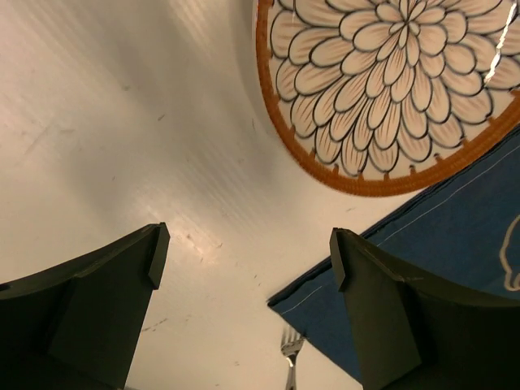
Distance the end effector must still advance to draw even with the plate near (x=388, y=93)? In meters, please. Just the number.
0.101
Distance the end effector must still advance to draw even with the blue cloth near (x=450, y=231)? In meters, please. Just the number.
0.099
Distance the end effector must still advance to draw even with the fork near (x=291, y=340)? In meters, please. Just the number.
0.018
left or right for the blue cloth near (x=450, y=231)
right
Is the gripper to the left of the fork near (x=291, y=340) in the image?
Yes
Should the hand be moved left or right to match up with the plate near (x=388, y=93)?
right
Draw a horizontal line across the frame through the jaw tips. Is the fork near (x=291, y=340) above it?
No
